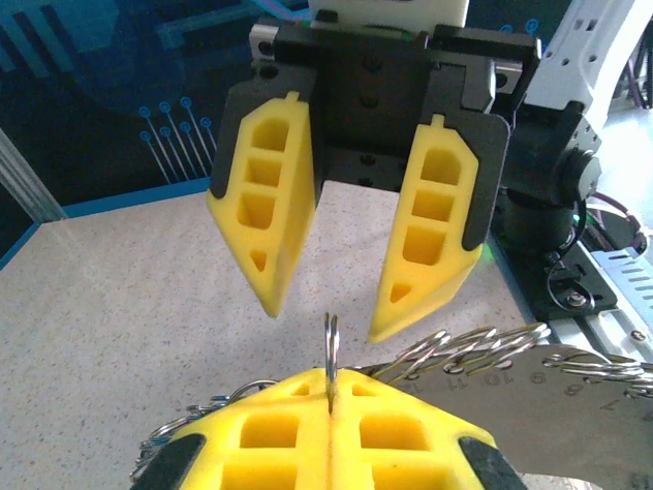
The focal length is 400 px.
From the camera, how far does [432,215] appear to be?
119 millimetres

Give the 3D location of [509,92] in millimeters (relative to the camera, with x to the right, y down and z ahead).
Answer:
(63, -53, 138)

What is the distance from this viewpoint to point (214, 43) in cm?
59.1

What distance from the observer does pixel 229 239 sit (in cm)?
11.8

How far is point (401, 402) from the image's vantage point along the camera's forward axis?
0.243ft

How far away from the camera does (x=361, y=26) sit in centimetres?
14.0

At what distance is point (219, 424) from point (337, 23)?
5.18 inches

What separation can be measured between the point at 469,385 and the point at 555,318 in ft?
0.912

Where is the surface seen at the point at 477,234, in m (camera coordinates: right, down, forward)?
(0.041, -0.003, 0.110)

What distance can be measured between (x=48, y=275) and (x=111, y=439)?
1.107 feet

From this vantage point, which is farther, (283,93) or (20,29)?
(20,29)

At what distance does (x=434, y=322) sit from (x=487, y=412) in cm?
25.5

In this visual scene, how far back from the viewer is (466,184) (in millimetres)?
113

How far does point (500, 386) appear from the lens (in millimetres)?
124

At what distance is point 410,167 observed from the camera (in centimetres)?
11.5

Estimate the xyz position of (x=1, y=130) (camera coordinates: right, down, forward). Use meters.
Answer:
(-0.546, -0.192, 0.667)

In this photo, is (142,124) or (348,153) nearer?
(348,153)

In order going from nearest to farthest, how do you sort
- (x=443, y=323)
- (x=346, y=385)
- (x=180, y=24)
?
(x=346, y=385)
(x=443, y=323)
(x=180, y=24)

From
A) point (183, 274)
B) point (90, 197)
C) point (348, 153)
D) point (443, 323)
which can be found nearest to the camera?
point (348, 153)

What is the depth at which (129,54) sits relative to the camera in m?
0.599

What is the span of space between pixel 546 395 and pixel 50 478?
1.323 feet

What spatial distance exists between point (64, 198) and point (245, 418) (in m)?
0.855

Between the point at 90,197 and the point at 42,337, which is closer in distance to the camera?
the point at 42,337
